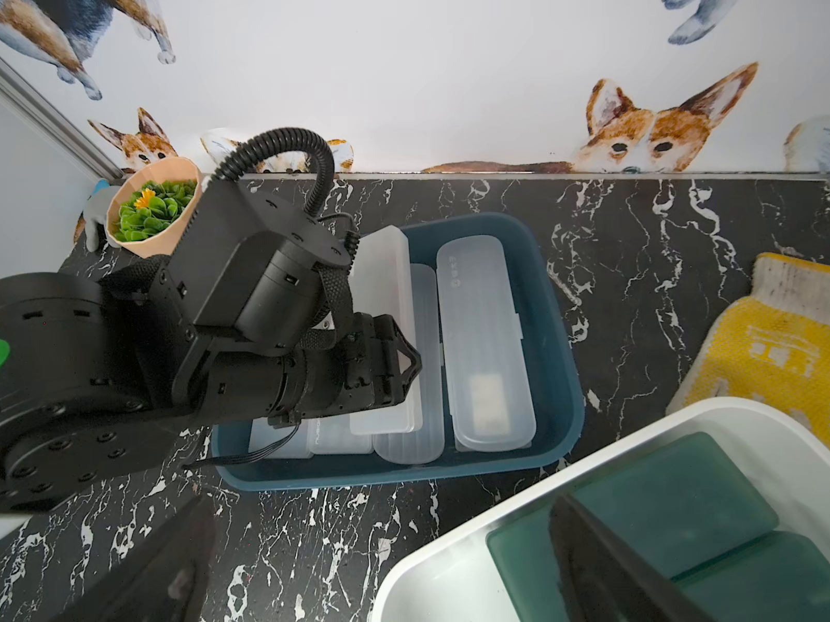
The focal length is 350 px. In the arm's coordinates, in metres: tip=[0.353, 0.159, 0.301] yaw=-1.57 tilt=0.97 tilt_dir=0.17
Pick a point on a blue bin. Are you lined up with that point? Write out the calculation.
Blue bin: pixel (562, 377)
Where the gripper would land, going straight down: (451, 512)
Offset right in the picture ≈ 0.109 m
Offset up in the picture ≈ 0.099 m
Picture right, in the arm's axes = (cos(yaw), sin(yaw)) = (cos(-1.57), sin(-1.57)) = (0.001, -1.000)
Picture up, in the arm's axes = (-sin(yaw), cos(yaw)) = (1.000, 0.001)
Move = offset right × picture right + offset up × picture up = 0.109 × (0.001, -1.000) + 0.099 × (1.000, 0.001) = (0.099, -0.109) m
New position = tip + move = (0.353, 0.159) + (0.099, -0.109) = (0.452, 0.050) m
Length of the move = √(0.099² + (-0.109)²) = 0.147 m
Lined up (within 0.02 m)? 0.147 ≥ 0.02, so no
